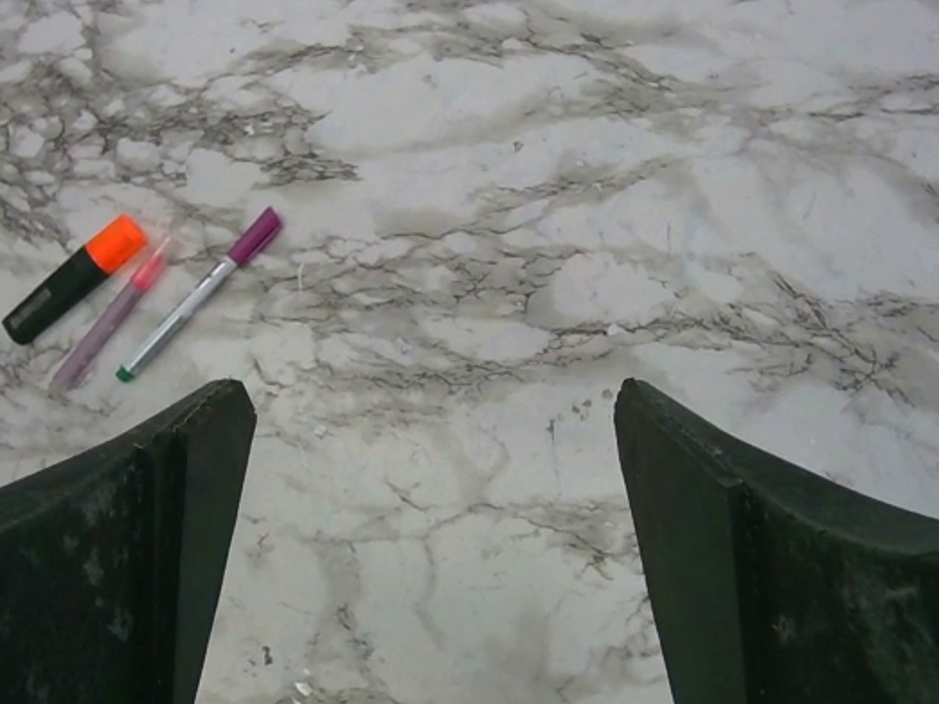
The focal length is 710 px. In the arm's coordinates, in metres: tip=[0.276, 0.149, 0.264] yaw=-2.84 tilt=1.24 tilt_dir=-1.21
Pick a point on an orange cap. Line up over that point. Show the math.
Orange cap: pixel (110, 249)
Spot straight below the gripper: (521, 509)
Gap right in the image: about -0.258 m
Gap up in the image: about 0.165 m
Image right, in the arm's axes = (cos(yaw), sin(yaw)) = (cos(-2.84), sin(-2.84)) = (-0.955, -0.297)
Image up, in the arm's axes = (-sin(yaw), cos(yaw)) = (0.297, -0.955)
Move = gap right * image right + gap up * image up = -0.258 * (-0.955, -0.297) + 0.165 * (0.297, -0.955) = (0.295, -0.081) m
Target = tip + move = (0.276, 0.149) + (0.295, -0.081) = (0.571, 0.068) m
Length of the move = sqrt(0.295^2 + (-0.081)^2) = 0.306 m
Lined up to begin with (within 0.02 m)? 0.306 >= 0.02, so no
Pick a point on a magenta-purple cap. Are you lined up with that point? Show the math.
Magenta-purple cap: pixel (261, 231)
Spot straight below the gripper: (521, 509)
Gap right in the image: about -0.157 m
Gap up in the image: about 0.172 m
Image right, in the arm's axes = (cos(yaw), sin(yaw)) = (cos(-2.84), sin(-2.84)) = (-0.955, -0.297)
Image up, in the arm's axes = (-sin(yaw), cos(yaw)) = (0.297, -0.955)
Move = gap right * image right + gap up * image up = -0.157 * (-0.955, -0.297) + 0.172 * (0.297, -0.955) = (0.201, -0.118) m
Target = tip + move = (0.276, 0.149) + (0.201, -0.118) = (0.477, 0.031) m
Length of the move = sqrt(0.201^2 + (-0.118)^2) = 0.233 m
Lined up (within 0.02 m)? 0.233 >= 0.02, so no
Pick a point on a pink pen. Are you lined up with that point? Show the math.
Pink pen: pixel (65, 379)
Spot straight below the gripper: (521, 509)
Gap right in the image: about -0.279 m
Gap up in the image: about 0.082 m
Image right, in the arm's axes = (cos(yaw), sin(yaw)) = (cos(-2.84), sin(-2.84)) = (-0.955, -0.297)
Image up, in the arm's axes = (-sin(yaw), cos(yaw)) = (0.297, -0.955)
Move = gap right * image right + gap up * image up = -0.279 * (-0.955, -0.297) + 0.082 * (0.297, -0.955) = (0.291, 0.005) m
Target = tip + move = (0.276, 0.149) + (0.291, 0.005) = (0.567, 0.154) m
Length of the move = sqrt(0.291^2 + 0.005^2) = 0.291 m
Lined up (within 0.02 m)? 0.291 >= 0.02, so no
